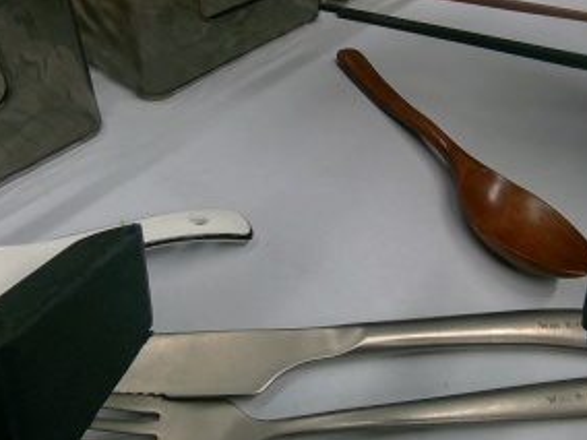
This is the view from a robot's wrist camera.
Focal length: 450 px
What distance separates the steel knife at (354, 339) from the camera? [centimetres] 14.8 cm
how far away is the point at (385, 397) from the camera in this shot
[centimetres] 13.9 cm
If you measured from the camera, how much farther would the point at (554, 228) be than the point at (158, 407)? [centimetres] 4.5 cm
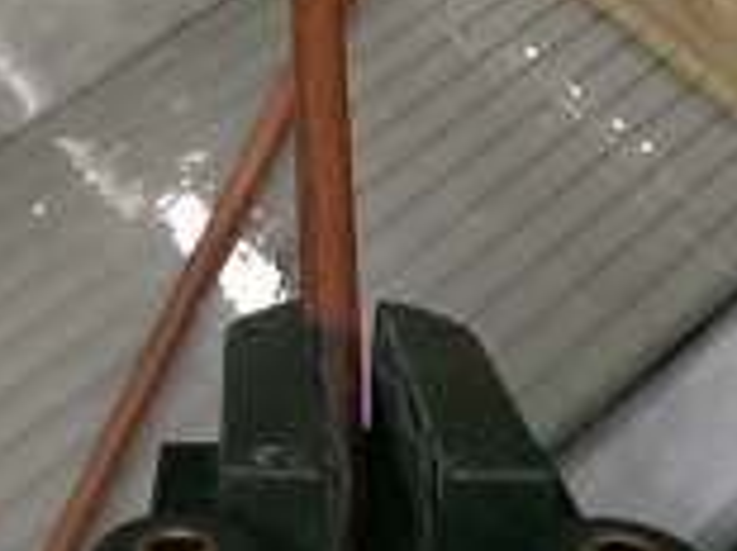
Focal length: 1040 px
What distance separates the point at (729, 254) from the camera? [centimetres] 25.0 cm
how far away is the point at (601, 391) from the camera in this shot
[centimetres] 23.1 cm
